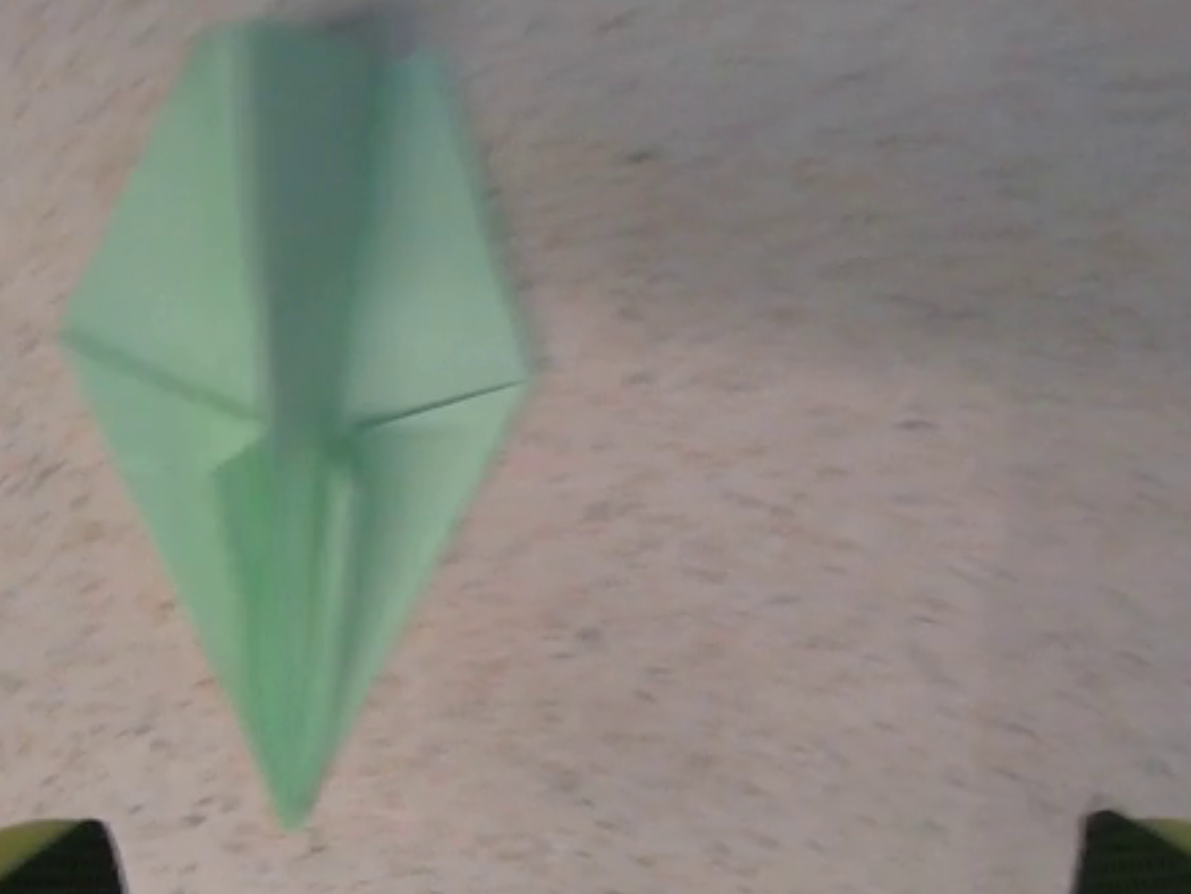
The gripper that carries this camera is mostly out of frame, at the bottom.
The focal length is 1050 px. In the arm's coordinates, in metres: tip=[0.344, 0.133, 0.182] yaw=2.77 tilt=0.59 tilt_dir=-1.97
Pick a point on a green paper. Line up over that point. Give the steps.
Green paper: pixel (293, 339)
Spot straight below the gripper: (588, 707)
Offset right in the image: about -0.077 m
Offset up in the image: about 0.096 m
Image right, in the arm's axes = (cos(yaw), sin(yaw)) = (cos(2.77), sin(2.77)) = (-0.932, 0.363)
Image up, in the arm's axes = (-sin(yaw), cos(yaw)) = (-0.363, -0.932)
Move = offset right * image right + offset up * image up = -0.077 * (-0.932, 0.363) + 0.096 * (-0.363, -0.932) = (0.037, -0.117) m
New position = tip + move = (0.344, 0.133) + (0.037, -0.117) = (0.381, 0.016) m
Length of the move = sqrt(0.037^2 + (-0.117)^2) = 0.123 m
Lined up already (within 0.02 m)? 0.123 >= 0.02, so no
